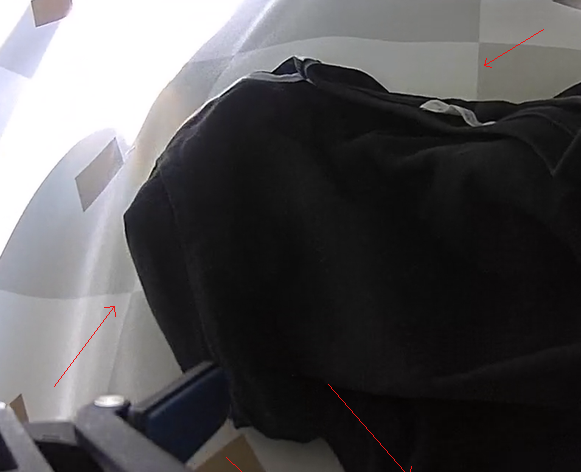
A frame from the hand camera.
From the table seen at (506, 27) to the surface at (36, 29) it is 16.9 in.
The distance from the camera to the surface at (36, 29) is 18.7 in.
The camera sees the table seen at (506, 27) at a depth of 13.1 in.
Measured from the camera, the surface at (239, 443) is 8.3 in away.
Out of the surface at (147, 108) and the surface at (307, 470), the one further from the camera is the surface at (147, 108).
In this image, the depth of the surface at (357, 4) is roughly 14.8 in.
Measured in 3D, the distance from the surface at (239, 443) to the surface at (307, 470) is 1.2 in.
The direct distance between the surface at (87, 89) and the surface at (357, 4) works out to 9.1 in.
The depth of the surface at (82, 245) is 13.4 in.
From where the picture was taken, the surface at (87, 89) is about 17.1 in away.
